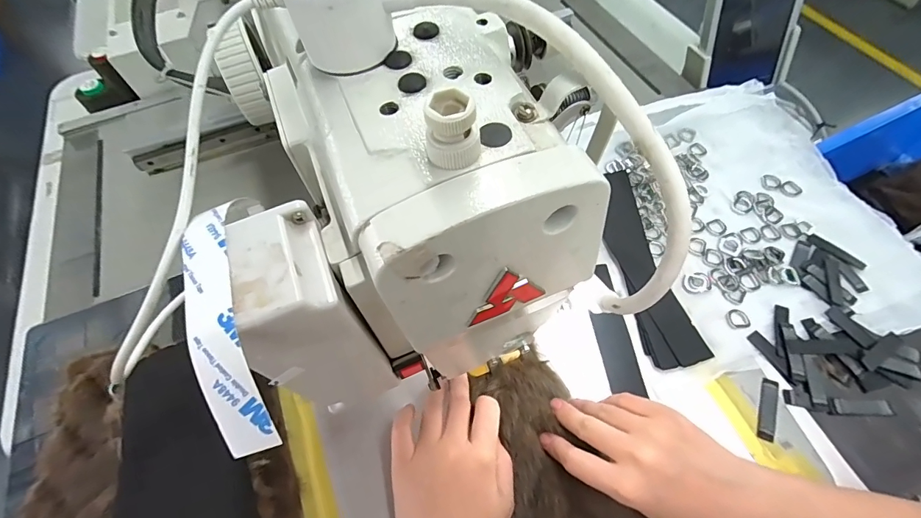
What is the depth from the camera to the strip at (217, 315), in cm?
14.4
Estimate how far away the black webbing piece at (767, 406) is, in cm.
34.3
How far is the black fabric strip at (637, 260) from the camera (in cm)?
41.3
